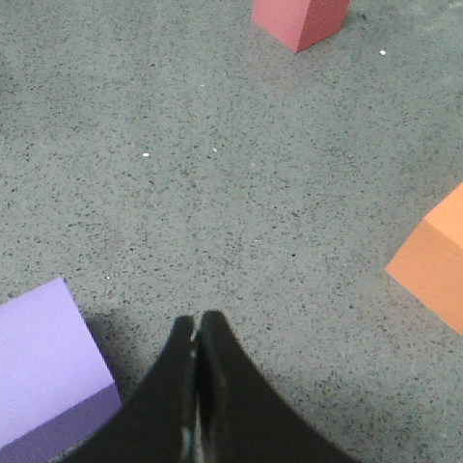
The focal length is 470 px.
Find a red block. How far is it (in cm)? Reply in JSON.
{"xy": [301, 23], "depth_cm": 41.5}
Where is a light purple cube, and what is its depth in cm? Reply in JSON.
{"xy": [33, 386], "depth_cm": 20.6}
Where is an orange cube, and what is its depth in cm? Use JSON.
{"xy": [453, 260], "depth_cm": 26.6}
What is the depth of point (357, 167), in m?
0.36
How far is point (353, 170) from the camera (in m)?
0.36
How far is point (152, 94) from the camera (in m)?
0.40
